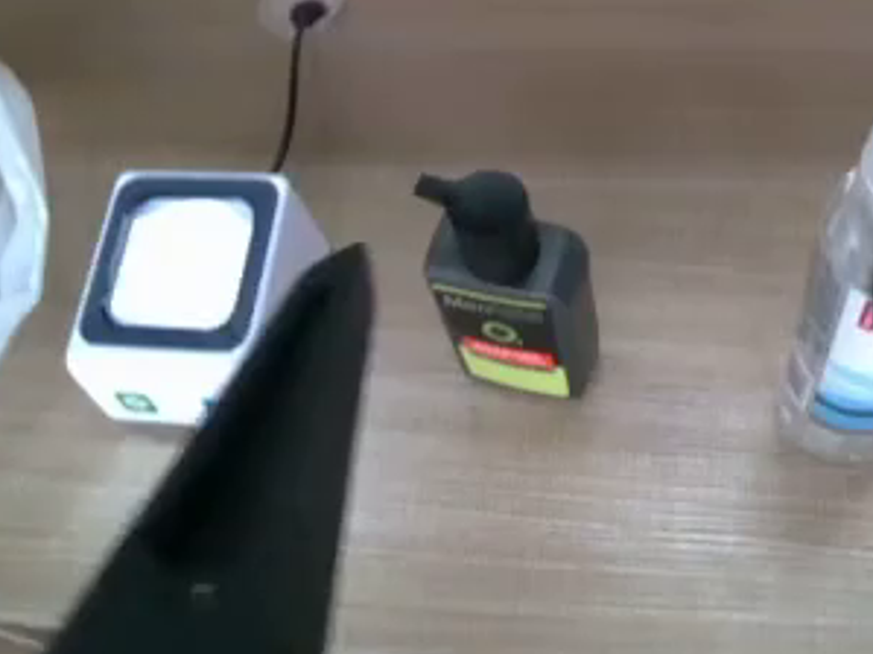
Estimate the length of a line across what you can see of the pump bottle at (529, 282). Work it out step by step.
Actual size ≈ 6.7 cm
Endpoints: (434, 296), (590, 274)
Size in pixels = sqrt((590 - 434)^2 + (296 - 274)^2) = 158 px
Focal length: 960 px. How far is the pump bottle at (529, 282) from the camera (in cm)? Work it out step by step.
Distance from the camera = focal length * actual size / size in pixels = 960 * 6.7 / 158 = 40.7 cm
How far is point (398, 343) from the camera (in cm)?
50.5
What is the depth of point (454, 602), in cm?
43.8
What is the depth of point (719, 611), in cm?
42.9
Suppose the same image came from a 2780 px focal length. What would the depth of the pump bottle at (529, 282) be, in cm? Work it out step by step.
Distance from the camera = focal length * actual size / size in pixels = 2780 * 6.7 / 158 = 117.9 cm
